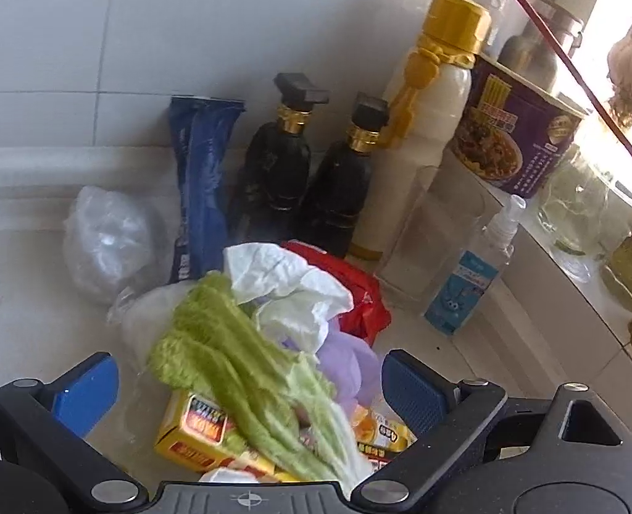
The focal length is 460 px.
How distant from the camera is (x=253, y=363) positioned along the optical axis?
0.687 feet

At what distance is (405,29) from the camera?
38.3 centimetres

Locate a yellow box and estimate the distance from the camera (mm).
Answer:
(200, 430), 187 mm

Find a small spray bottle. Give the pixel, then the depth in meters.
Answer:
[473,270], 0.359 meters

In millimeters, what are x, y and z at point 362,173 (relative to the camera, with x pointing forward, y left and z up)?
(362, -38, 65)

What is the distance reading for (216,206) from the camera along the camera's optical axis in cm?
32.4

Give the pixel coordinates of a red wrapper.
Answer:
(347, 277)

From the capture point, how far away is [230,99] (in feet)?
1.195

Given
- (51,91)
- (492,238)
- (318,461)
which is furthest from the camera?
(492,238)

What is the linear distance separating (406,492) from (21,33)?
347mm

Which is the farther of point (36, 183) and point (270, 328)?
point (36, 183)

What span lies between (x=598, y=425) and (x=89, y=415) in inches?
4.36

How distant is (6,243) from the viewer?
1.011 ft

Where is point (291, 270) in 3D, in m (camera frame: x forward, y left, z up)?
(0.260, 0.014, -0.008)

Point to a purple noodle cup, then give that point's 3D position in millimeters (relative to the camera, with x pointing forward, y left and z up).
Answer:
(510,128), at (381, -178, 113)

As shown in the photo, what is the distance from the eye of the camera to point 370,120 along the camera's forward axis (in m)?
0.341

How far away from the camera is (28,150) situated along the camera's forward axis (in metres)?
0.309

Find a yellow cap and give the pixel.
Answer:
[457, 23]

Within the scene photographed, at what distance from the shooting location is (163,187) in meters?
0.381

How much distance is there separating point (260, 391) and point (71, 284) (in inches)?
7.48

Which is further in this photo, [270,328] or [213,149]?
[213,149]

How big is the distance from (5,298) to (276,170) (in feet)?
0.742
